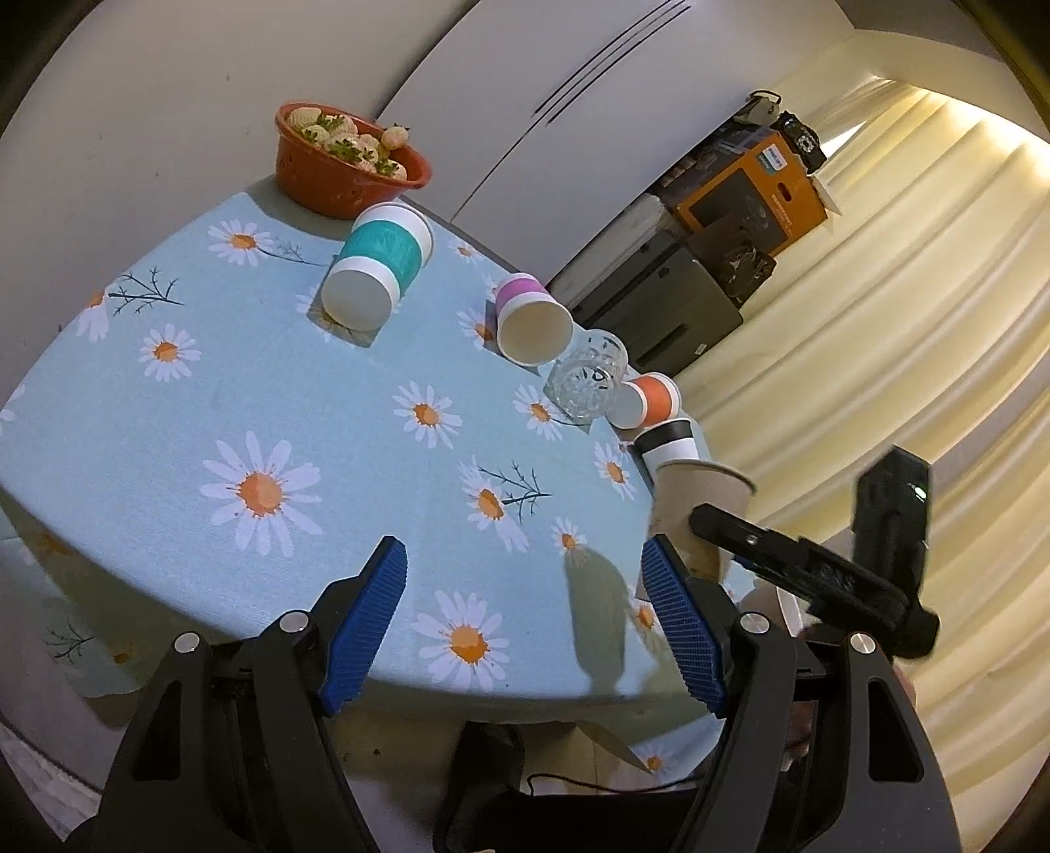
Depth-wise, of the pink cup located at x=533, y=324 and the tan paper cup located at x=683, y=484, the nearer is the tan paper cup.
